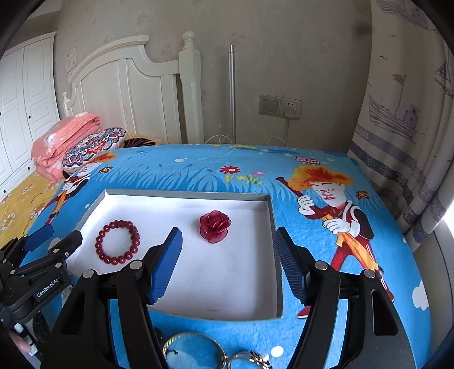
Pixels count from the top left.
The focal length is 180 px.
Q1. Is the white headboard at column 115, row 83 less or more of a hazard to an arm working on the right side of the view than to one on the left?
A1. less

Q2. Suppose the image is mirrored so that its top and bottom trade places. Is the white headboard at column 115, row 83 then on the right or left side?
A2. left

